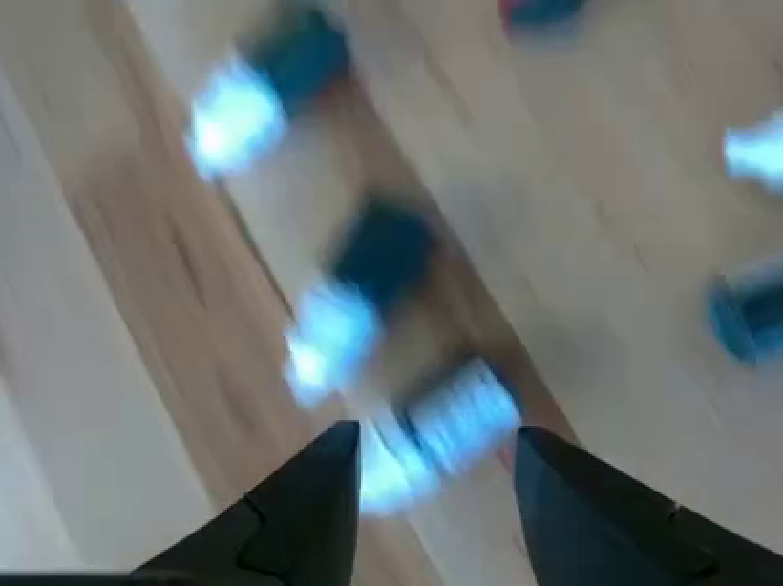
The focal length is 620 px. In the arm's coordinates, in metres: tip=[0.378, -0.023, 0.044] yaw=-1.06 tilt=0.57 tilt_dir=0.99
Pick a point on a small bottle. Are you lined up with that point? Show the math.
Small bottle: pixel (436, 424)
Where the gripper would land: (470, 454)
Error right in the picture ~ -0.007 m
Error up in the picture ~ 0.006 m
Picture right, in the arm's axes = (cos(yaw), sin(yaw)) = (cos(-1.06), sin(-1.06)) = (0.489, -0.872)
Picture up, in the arm's axes = (-sin(yaw), cos(yaw)) = (0.872, 0.489)
Move = error right * picture right + error up * picture up = -0.007 * (0.489, -0.872) + 0.006 * (0.872, 0.489) = (0.002, 0.009) m
New position = tip + move = (0.378, -0.023) + (0.002, 0.009) = (0.380, -0.014) m
Distance to move = sqrt(0.002**2 + 0.009**2) = 0.009 m
Lined up (within 0.02 m)? 0.009 < 0.02, so yes
